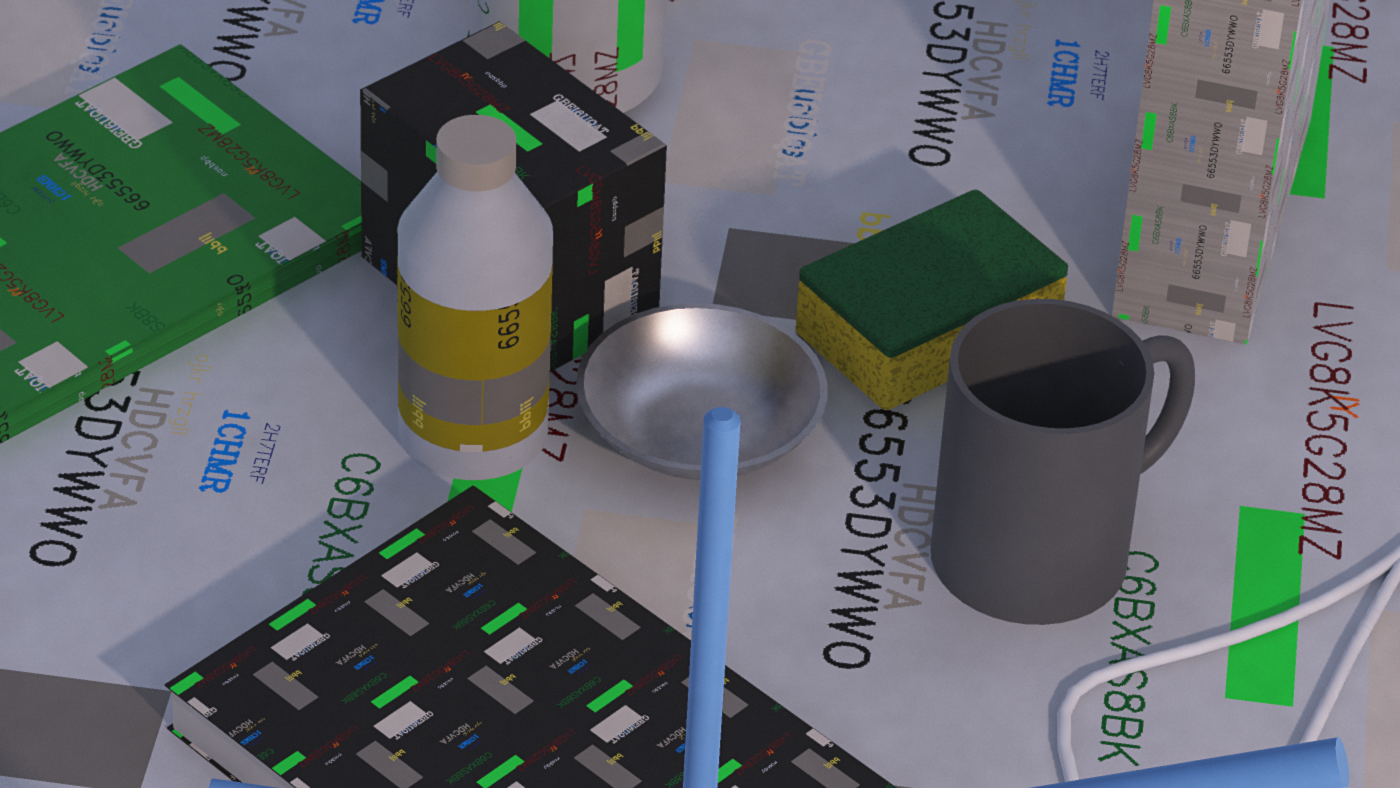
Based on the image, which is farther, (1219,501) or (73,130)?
(73,130)

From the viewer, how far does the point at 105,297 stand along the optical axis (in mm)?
1871

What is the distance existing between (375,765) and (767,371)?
0.277 m

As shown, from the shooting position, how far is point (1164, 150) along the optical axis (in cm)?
184.6

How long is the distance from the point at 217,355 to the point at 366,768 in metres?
0.261

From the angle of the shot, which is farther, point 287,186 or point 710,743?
point 287,186

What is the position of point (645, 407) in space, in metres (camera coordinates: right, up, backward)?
(-0.022, -0.005, -1.850)

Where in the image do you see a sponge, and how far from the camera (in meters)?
(919, 293), 1.862 meters

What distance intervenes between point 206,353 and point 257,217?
7.3 centimetres

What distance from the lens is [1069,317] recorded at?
1.765 metres

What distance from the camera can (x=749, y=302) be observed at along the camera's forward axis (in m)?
1.907

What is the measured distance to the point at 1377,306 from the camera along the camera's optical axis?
192.2cm

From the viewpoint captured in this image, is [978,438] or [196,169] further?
[196,169]

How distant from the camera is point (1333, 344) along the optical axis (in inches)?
74.90

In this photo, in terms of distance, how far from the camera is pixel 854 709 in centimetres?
173.4

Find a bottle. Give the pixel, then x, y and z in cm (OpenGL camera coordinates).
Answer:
[474,309], at (-8.6, 3.2, -176.1)

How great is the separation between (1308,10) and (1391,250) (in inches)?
6.01

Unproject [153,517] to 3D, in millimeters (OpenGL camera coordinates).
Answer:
(-212, -48, -1796)

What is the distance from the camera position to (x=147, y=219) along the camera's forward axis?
190.8 centimetres
